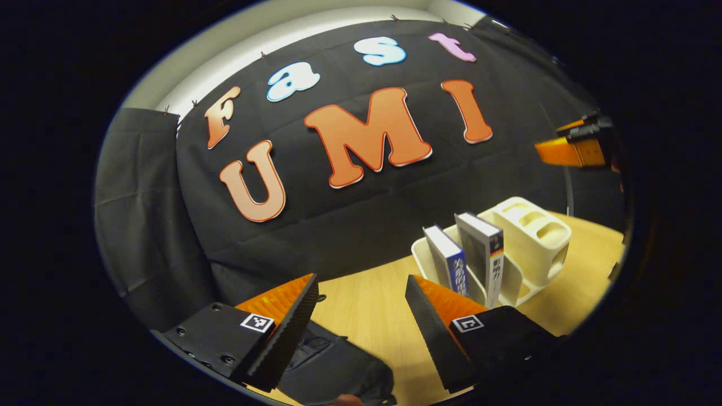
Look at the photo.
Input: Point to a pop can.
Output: This image doesn't seem to have a pop can in it.
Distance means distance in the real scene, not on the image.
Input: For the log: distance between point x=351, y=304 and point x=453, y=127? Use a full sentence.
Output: In the real scene, point x=351, y=304 and point x=453, y=127 are separated by 0.774 m, point to point.
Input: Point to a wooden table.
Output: x=372, y=304
